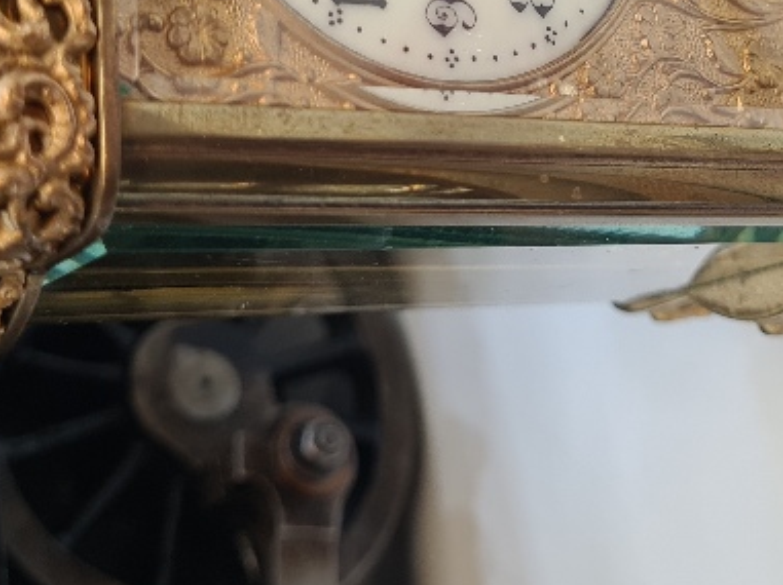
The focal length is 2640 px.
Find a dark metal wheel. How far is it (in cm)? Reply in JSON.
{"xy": [159, 514], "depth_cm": 31.8}
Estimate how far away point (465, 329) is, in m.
0.338
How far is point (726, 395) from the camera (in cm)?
29.6
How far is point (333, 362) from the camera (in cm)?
33.6
